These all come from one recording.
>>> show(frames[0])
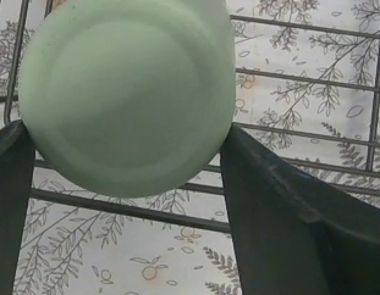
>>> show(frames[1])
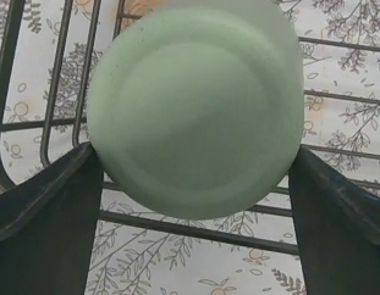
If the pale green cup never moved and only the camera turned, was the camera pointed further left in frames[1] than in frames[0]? yes
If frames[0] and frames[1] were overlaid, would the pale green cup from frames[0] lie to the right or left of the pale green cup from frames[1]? left
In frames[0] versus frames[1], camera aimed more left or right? right
